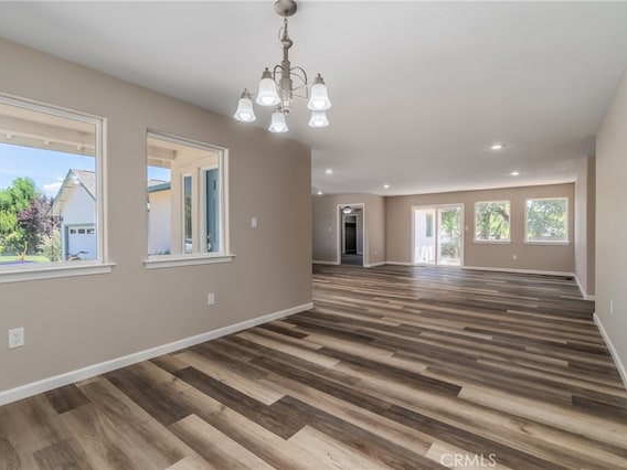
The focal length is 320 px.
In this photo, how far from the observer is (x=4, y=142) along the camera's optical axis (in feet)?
6.88

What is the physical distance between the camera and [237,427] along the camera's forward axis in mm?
1830

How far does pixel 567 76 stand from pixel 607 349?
98.9 inches

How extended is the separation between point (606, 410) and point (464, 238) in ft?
25.3

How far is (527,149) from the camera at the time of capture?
4811 millimetres

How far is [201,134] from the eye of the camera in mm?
3182

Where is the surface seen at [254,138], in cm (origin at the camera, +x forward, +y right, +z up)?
(375, -71, 115)

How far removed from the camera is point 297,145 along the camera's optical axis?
171 inches

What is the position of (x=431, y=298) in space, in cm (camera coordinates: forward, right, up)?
(541, 194, -106)

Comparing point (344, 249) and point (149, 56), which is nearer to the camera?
point (149, 56)

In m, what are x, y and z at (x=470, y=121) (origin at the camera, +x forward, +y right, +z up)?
(3.61, 1.73, 1.25)

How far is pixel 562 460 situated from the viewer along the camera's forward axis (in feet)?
5.32

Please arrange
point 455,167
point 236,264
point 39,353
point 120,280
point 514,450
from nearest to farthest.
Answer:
1. point 514,450
2. point 39,353
3. point 120,280
4. point 236,264
5. point 455,167

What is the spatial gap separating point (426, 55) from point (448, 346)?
101 inches

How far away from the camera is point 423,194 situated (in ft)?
32.8

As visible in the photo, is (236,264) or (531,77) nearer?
(531,77)

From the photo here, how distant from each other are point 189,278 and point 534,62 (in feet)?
11.0

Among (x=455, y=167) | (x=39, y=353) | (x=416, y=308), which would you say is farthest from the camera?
(x=455, y=167)

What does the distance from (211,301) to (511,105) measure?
3.57 metres

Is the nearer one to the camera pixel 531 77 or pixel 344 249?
pixel 531 77

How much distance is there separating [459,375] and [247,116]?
2509 mm

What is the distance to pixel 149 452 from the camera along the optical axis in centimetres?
160

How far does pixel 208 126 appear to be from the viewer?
324 centimetres
